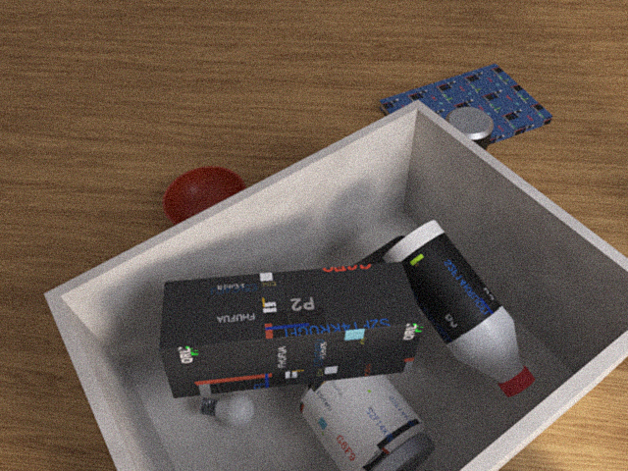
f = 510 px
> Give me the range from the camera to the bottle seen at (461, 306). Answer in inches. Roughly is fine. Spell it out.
eighteen inches
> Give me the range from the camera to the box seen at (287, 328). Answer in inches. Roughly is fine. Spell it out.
sixteen inches
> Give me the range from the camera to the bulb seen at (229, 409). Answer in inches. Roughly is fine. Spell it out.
nineteen inches
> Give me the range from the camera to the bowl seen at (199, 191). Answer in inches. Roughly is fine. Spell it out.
twenty-seven inches
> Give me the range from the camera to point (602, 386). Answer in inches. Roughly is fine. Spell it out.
twenty inches
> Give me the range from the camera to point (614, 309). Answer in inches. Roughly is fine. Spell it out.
seventeen inches
